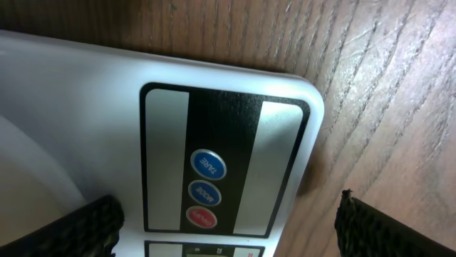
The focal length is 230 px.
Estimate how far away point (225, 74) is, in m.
0.070
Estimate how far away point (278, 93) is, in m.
0.074
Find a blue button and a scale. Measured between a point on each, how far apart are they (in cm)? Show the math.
Blue button: at (208, 163), depth ≈ 8.5 cm
Scale: at (179, 135), depth ≈ 7.8 cm
Gap across the image ≈ 1.4 cm
Depth gap = 8.5 − 7.8 = 0.7 cm
Total distance = √(gap across the image² + depth gap²) = √(1.4² + 0.7²) = 1.6 cm
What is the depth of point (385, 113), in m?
0.093
